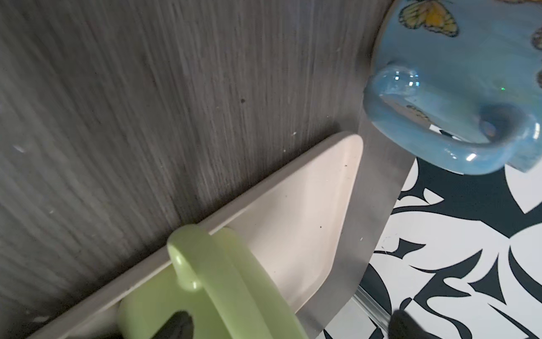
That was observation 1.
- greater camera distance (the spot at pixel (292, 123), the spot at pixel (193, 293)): spot at pixel (292, 123)
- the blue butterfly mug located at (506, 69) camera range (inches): 5
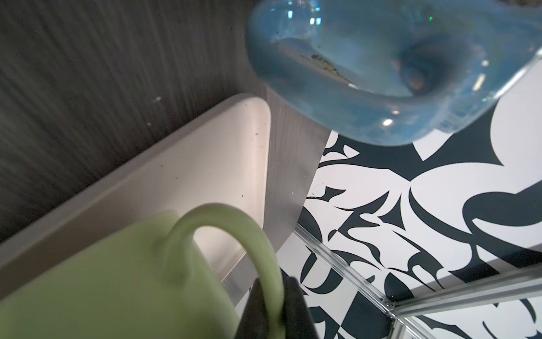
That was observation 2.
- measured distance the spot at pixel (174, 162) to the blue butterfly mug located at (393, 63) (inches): 5
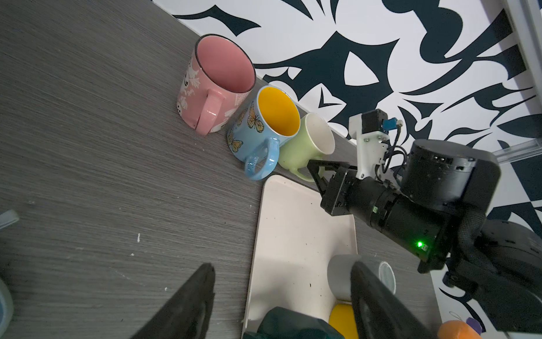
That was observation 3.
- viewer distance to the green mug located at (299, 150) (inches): 14
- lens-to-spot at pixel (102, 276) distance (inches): 9
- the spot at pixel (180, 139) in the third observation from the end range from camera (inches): 5
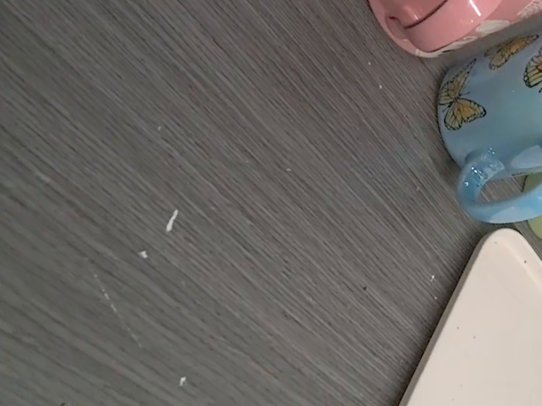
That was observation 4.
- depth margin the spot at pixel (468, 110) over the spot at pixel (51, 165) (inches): 2
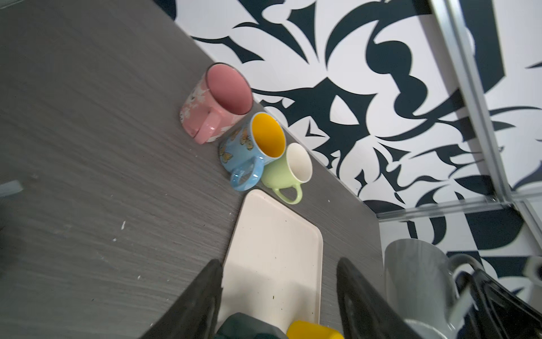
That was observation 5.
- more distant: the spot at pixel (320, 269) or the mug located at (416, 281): spot at pixel (320, 269)
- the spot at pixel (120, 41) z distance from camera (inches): 13
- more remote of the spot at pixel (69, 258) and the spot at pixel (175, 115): spot at pixel (175, 115)
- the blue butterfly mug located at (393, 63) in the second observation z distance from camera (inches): 3
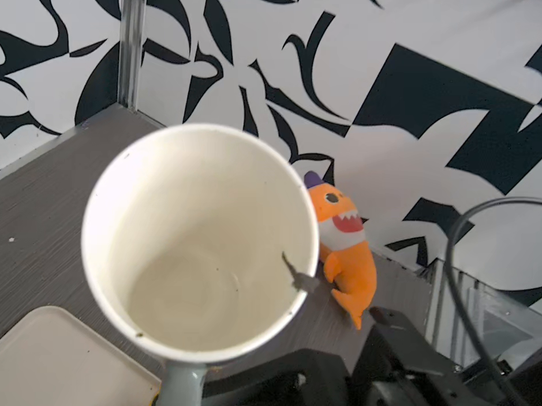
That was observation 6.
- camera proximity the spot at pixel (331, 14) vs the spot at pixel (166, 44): spot at pixel (331, 14)
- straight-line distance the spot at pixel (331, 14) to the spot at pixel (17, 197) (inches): 22
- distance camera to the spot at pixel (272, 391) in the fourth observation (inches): 11
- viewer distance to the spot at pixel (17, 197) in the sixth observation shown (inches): 22
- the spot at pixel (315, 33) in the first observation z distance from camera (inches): 6
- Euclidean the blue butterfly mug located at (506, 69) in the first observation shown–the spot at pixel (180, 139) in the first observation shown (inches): 6
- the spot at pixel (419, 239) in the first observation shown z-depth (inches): 23
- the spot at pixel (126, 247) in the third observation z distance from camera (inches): 10
